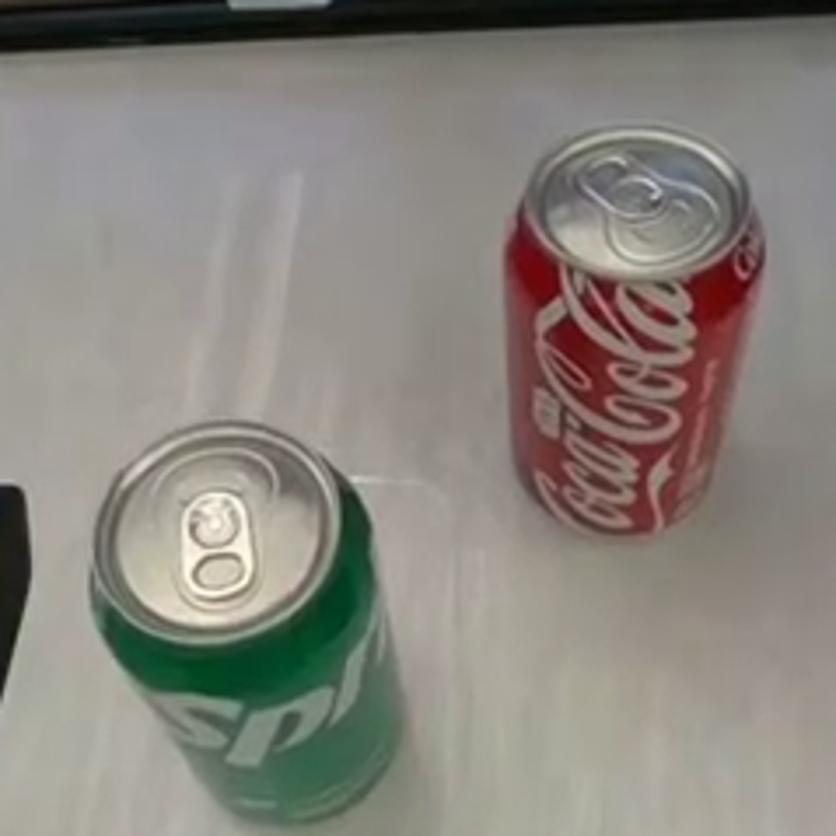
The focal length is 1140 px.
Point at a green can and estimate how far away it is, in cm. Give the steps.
Position in the image: (232, 582)
Edge pixels: (111, 649), (380, 600)
Size in the image = √((380 − 111)² + (649 − 600)²) = 273 px
Physical size ≈ 5.8 cm
Depth = focal length × physical size ÷ size in the image = 1140 × 5.8 ÷ 273 = 24.2 cm
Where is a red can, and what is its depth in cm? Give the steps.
Position in the image: (634, 236)
Edge pixels: (507, 301), (739, 355)
Size in the image = √((739 − 507)² + (355 − 301)²) = 238 px
Physical size ≈ 5.9 cm
Depth = focal length × physical size ÷ size in the image = 1140 × 5.9 ÷ 238 = 28.3 cm
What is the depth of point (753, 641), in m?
0.33
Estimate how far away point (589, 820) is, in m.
0.30
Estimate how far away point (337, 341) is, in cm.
42.1
